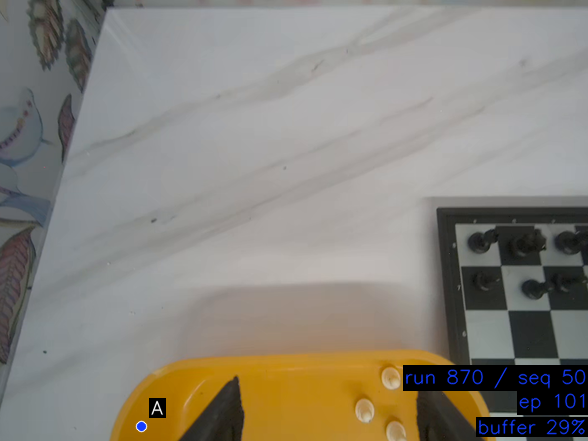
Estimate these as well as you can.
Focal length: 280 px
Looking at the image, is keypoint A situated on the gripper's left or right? left
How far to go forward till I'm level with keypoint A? about 61 mm
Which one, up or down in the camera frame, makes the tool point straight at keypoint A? down
